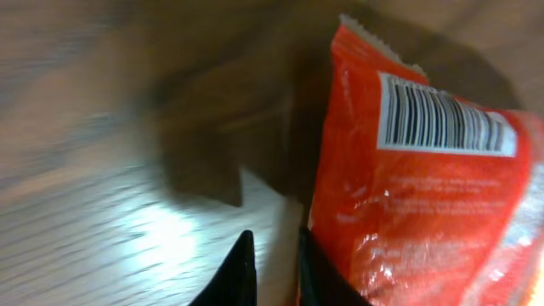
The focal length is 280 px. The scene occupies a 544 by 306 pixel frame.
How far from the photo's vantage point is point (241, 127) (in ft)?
0.333

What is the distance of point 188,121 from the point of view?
97 mm

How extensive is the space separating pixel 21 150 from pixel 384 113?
122 millimetres

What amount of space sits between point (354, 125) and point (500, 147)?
66 mm

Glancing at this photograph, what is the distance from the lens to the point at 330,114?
0.337ft

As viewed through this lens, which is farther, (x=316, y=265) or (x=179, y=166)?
(x=179, y=166)

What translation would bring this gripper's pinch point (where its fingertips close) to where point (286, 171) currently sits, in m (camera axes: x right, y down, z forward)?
(0.007, -0.027, 0.015)

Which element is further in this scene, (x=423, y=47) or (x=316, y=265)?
(x=423, y=47)

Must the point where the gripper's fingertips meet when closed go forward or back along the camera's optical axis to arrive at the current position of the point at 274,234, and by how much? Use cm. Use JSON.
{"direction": "forward", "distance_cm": 2.3}

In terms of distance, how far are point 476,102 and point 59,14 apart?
158 mm

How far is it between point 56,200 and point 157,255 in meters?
0.041

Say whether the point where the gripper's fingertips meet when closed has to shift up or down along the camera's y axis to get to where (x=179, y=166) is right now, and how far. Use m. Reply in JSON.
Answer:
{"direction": "up", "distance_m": 0.030}

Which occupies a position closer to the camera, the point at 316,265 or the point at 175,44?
the point at 316,265

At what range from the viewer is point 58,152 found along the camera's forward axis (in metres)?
0.091

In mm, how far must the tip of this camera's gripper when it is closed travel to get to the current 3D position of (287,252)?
30

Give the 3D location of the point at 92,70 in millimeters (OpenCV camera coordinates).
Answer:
(-56, -26, 87)

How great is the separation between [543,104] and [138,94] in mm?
173

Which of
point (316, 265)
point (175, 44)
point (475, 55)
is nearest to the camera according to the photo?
point (316, 265)

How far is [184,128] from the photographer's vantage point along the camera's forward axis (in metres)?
0.097

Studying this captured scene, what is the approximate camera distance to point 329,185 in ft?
0.352

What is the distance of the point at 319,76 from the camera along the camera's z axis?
4.02 inches

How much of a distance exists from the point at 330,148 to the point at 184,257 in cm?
7.3

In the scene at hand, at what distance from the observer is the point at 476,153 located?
0.110m

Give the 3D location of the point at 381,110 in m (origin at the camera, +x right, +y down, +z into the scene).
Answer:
(0.039, -0.015, 0.097)

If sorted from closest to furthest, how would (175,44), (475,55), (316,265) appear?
1. (316,265)
2. (175,44)
3. (475,55)

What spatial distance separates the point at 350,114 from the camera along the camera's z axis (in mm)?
99

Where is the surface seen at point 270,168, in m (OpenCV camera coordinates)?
(0.000, 0.007, 0.109)
